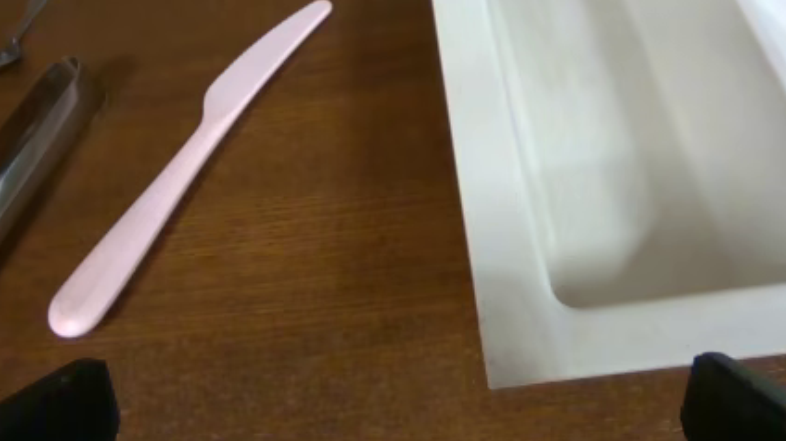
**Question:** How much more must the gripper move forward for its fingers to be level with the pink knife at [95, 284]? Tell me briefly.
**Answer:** 10.7 cm in the pointing direction.

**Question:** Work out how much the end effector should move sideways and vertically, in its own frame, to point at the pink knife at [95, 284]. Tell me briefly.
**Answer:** Shift 11.2 cm left and 5.9 cm down.

